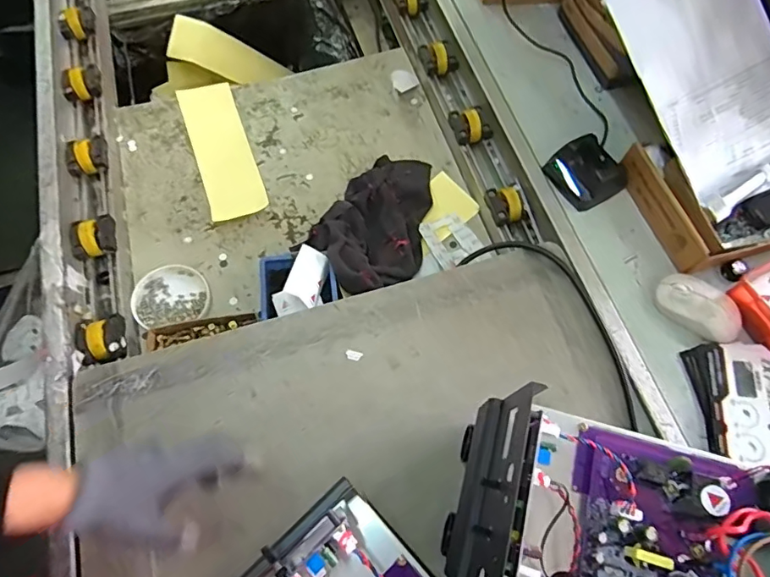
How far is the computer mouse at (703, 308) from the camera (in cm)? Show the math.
Endpoints: (658, 283), (741, 331)
True size ≈ 11.1 cm
Size in pixels = √((741 - 658)² + (331 - 283)²) = 96 px
Focal length ≈ 500 px
Depth = focal length × true size / size in pixels = 500 × 11.1 / 96 = 57.8 cm
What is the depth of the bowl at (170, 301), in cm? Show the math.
Endpoints: (130, 297), (211, 297)
True size ≈ 11.1 cm
Size in pixels = 211 - 130 = 81 px
Depth = focal length × true size / size in pixels = 500 × 11.1 / 81 = 68.5 cm
